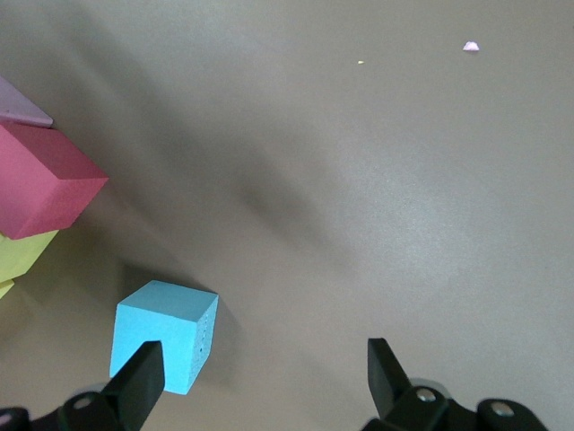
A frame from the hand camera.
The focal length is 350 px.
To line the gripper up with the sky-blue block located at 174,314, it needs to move 6.9cm left.
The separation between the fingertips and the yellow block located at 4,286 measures 28.5cm.
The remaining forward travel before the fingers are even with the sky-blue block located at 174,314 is 8.0cm.
